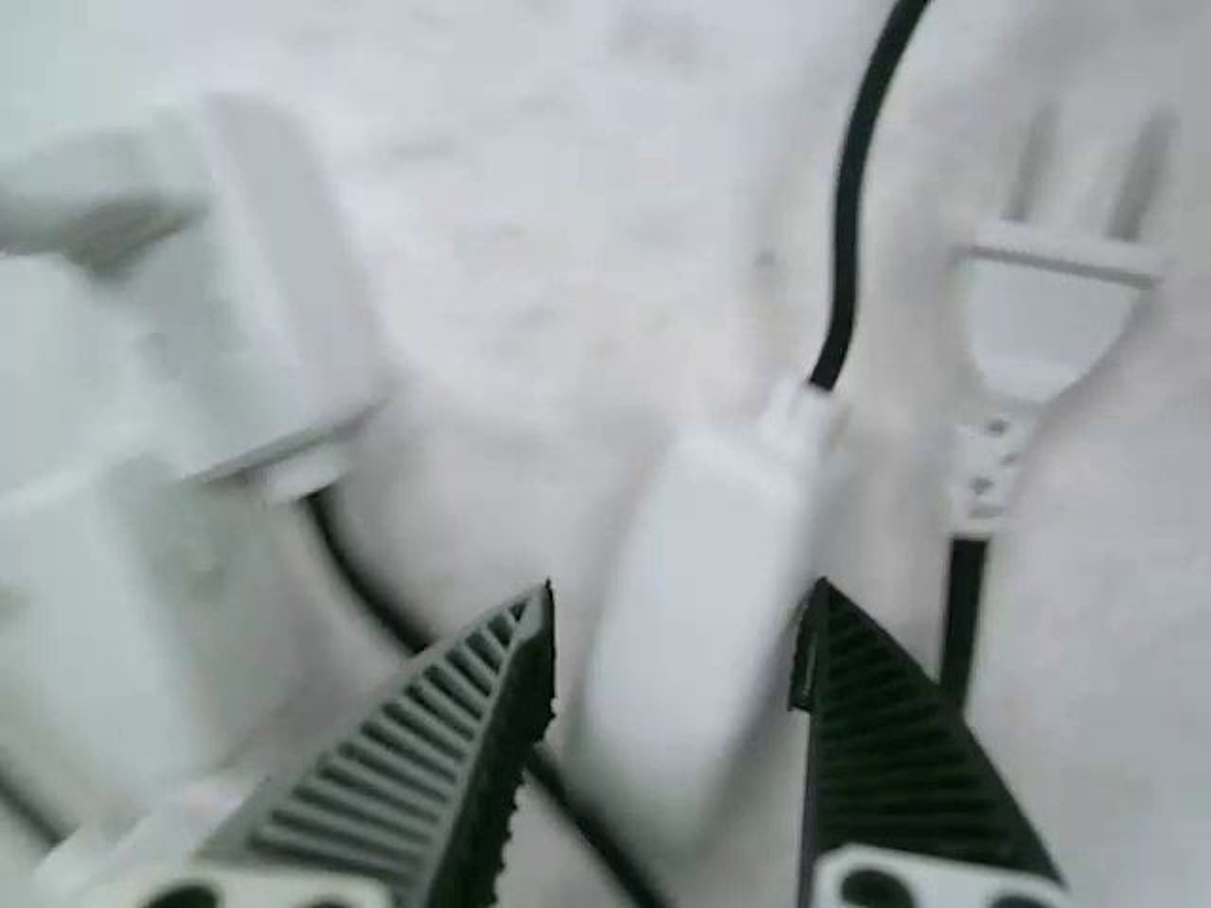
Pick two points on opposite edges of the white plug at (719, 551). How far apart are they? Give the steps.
Actual span ≈ 7.4 cm
Opposite edges: (624, 833), (772, 398)
Apparent span = √((772 - 624)² + (833 - 398)²) = 459 px
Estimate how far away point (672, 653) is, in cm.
12.7
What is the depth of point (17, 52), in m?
0.14
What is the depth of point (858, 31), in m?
0.11
